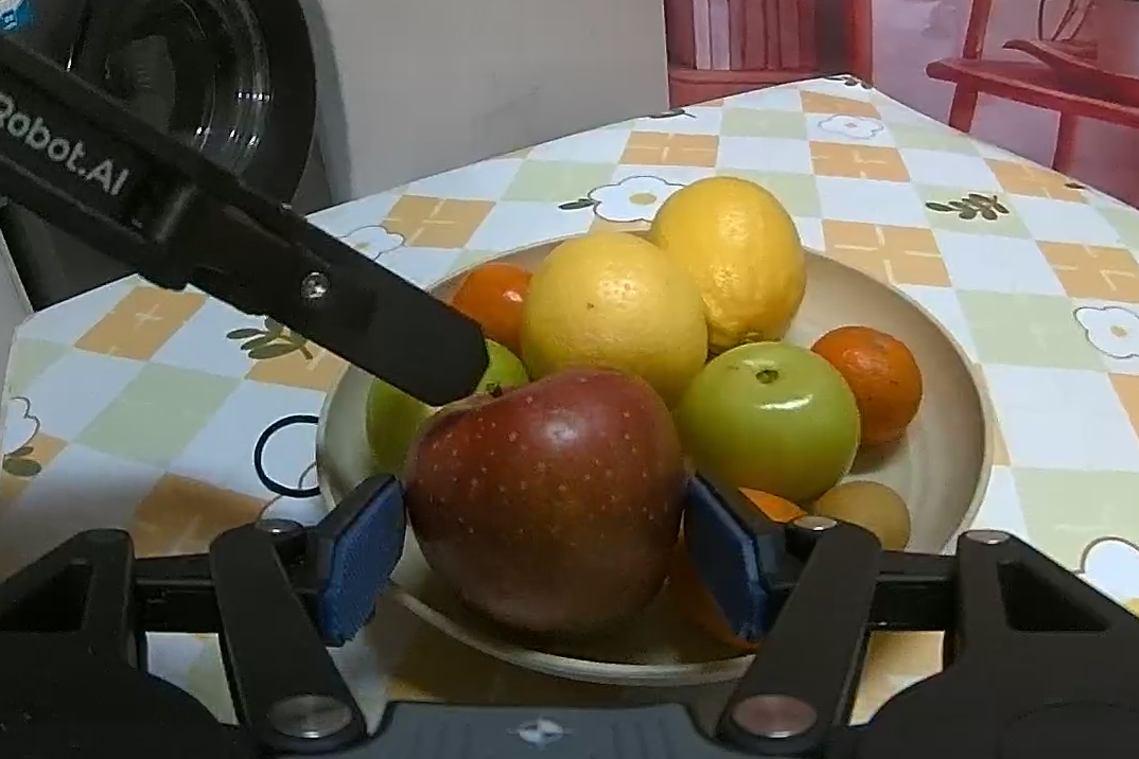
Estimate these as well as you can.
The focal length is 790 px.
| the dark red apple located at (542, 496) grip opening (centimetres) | 4.8 |
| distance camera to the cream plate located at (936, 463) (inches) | 7.8 |
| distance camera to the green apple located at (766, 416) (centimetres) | 18.2 |
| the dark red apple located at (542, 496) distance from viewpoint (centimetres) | 12.1 |
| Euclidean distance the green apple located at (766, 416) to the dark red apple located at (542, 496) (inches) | 3.2 |
